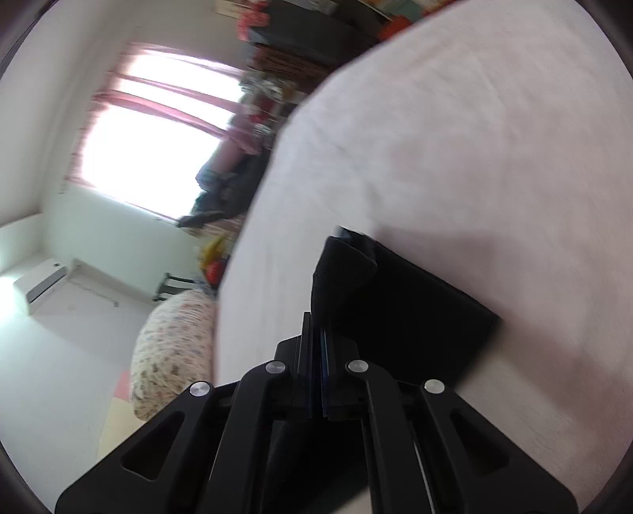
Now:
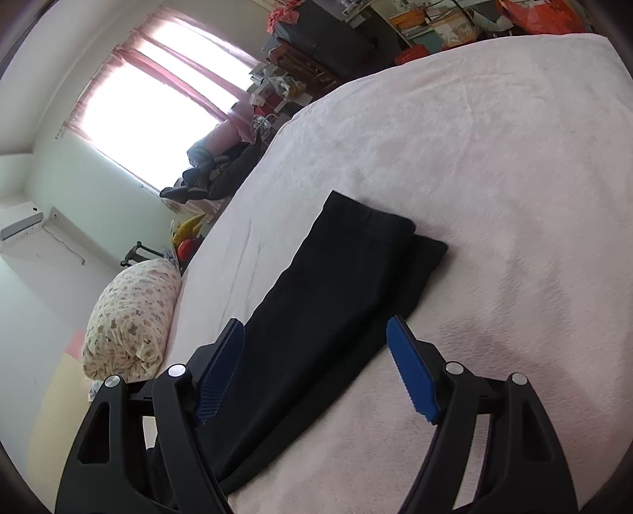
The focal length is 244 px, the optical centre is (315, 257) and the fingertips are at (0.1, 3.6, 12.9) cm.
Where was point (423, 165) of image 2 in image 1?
[453, 178]
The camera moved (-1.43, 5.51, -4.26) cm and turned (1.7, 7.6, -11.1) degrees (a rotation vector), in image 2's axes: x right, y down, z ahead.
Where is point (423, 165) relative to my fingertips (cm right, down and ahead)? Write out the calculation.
Match in image 1: (453, 178)
Lens distortion: too large to triangulate
Depth by eye ~ 20.4 cm
Right of the camera ~ 10.2 cm
Down from the camera ~ -8.7 cm
From the fingertips = (right, down, depth) - fingertips = (10.2, -8.7, 20.4) - (0.1, 3.6, 12.9) = (10.1, -12.3, 7.5) cm
Would closing now pinch that exact spot? no
